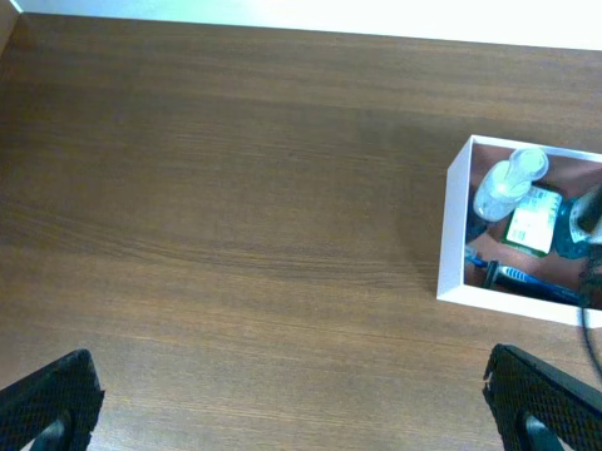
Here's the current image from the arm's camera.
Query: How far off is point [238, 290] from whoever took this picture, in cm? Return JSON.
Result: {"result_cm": 53.4}
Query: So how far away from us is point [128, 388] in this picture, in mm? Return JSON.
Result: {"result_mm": 497}
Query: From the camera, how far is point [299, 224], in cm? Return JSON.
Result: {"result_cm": 56.2}
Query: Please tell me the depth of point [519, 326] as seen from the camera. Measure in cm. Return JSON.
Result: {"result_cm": 50.5}
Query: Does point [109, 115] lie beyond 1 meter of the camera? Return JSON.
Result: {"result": false}
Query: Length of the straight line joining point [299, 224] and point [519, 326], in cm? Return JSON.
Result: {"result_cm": 30.9}
